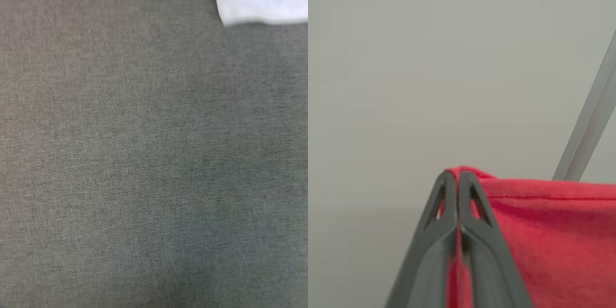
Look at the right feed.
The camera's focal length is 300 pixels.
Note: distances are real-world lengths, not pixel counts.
Straight-line distance, pixel (528, 78) to pixel (591, 61)? 3.7 in
Checking: how far is pixel (575, 135) from my camera right now? 17.1 in
Next, the distance between pixel (593, 22) and pixel (371, 56). 10.2 in
